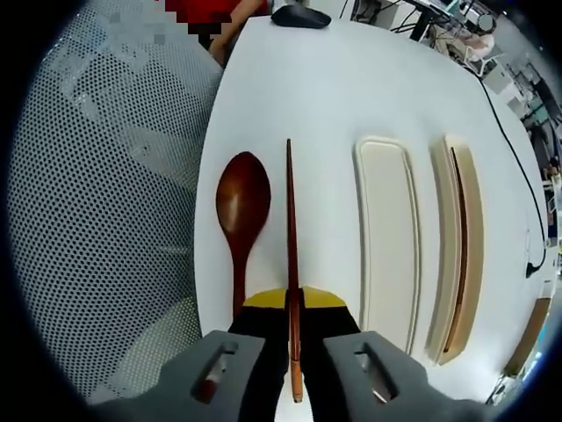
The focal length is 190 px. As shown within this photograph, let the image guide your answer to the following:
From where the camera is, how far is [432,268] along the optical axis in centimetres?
12.7

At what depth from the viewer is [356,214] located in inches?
5.40

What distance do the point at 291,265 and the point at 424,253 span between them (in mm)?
118

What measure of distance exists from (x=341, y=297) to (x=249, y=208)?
0.094 m

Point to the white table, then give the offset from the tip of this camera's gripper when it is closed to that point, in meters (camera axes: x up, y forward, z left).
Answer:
(307, 88), offset (0.177, 0.036, -0.007)

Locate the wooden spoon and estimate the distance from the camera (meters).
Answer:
(240, 211), 0.126 meters

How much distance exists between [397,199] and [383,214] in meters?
0.020

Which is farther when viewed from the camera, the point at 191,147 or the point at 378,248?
the point at 191,147

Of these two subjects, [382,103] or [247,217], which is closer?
[247,217]

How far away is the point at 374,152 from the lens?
0.148 meters

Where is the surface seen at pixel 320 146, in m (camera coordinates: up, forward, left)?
(0.050, 0.149, -0.026)

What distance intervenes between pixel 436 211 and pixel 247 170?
174mm

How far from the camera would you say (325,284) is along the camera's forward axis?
127 mm

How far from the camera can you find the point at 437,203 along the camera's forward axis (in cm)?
13.9

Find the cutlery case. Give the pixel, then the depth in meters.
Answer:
[384,237], 0.133 meters

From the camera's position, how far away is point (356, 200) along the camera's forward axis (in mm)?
140

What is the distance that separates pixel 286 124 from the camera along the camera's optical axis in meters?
0.153

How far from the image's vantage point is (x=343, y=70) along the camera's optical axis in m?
0.172

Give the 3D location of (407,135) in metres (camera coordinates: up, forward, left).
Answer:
(0.072, 0.154, -0.120)
